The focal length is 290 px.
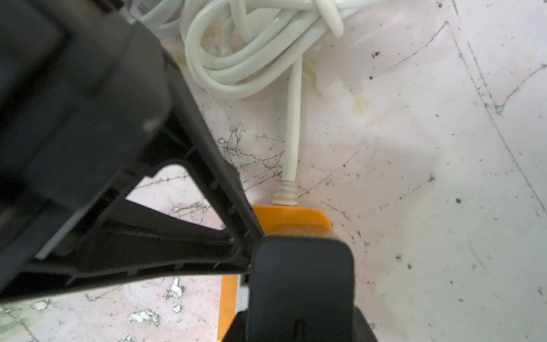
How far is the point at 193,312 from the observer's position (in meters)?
0.165

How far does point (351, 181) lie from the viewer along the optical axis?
6.19 inches

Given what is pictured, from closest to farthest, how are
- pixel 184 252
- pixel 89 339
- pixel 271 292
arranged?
pixel 271 292, pixel 184 252, pixel 89 339

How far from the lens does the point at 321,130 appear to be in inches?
6.42

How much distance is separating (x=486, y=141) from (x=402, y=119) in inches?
1.77

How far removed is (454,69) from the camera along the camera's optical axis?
0.153 meters

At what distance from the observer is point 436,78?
6.09 inches

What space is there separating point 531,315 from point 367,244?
84 mm

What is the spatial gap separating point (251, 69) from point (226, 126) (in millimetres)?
45

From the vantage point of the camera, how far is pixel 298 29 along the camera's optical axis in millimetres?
133

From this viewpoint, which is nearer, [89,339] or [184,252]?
[184,252]

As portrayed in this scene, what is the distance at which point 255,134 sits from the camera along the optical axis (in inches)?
6.69

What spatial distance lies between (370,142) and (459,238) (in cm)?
6.5

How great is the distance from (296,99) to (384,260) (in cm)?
9.5

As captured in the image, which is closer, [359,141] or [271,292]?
[271,292]

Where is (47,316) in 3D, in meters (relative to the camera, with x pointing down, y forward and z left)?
(0.079, 0.180, 0.131)

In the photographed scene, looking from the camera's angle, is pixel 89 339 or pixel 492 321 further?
pixel 89 339

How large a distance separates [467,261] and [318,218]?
3.12 inches

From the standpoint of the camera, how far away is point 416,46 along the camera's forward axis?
15.8cm

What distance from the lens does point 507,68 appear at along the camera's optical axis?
14.8cm

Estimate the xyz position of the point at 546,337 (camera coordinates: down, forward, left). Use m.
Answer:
(0.075, 0.132, -0.133)

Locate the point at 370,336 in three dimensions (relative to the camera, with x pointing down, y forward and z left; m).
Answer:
(0.041, 0.077, -0.027)

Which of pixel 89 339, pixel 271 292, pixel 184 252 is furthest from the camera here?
pixel 89 339
